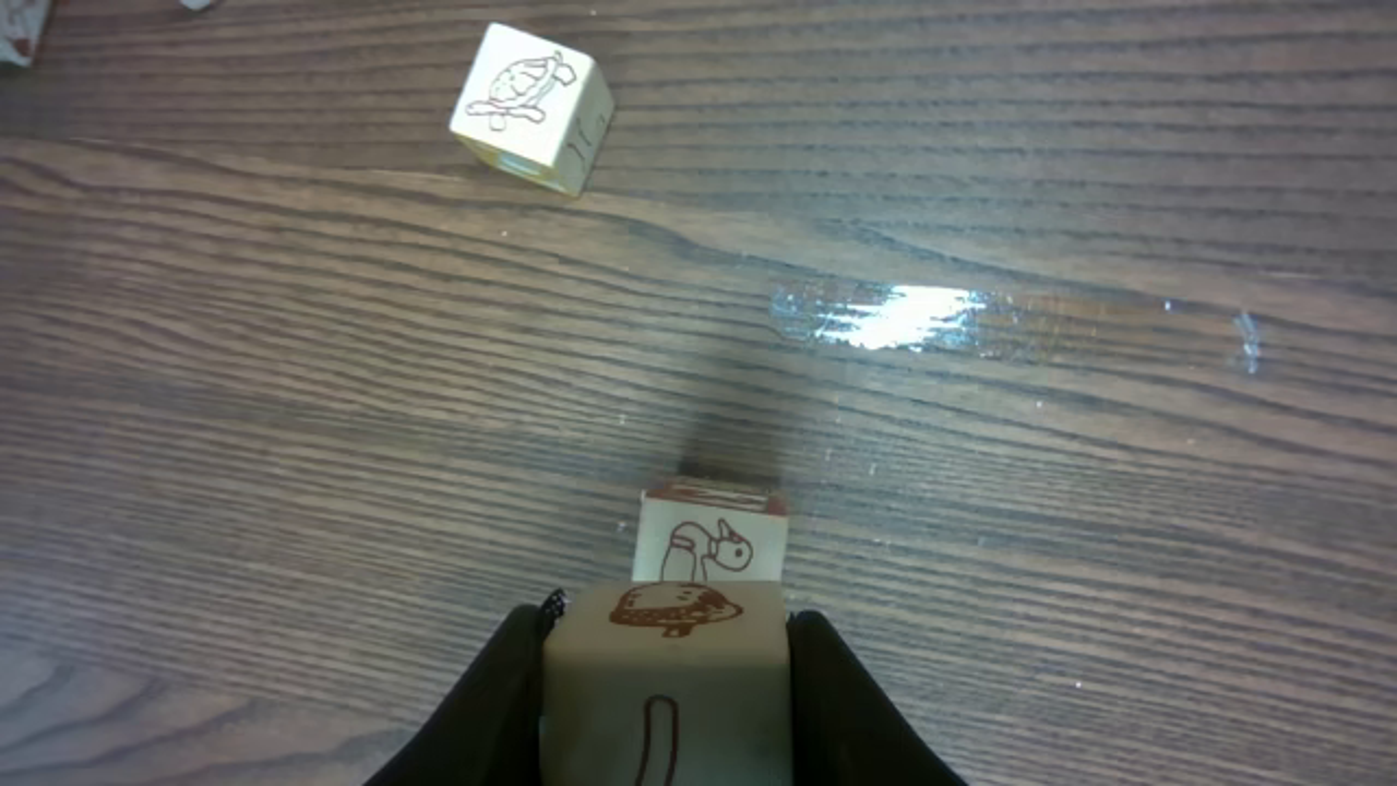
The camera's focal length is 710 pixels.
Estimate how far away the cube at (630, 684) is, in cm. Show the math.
Actual size ≈ 2.6 cm
Endpoints: (544, 684), (789, 684)
Size in pixels = 789 - 544 = 245 px
Depth = focal length * actual size / size in pixels = 710 * 2.6 / 245 = 7.5 cm
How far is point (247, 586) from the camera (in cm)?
21.5
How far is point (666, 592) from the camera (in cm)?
9.8
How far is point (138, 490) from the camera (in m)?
0.22
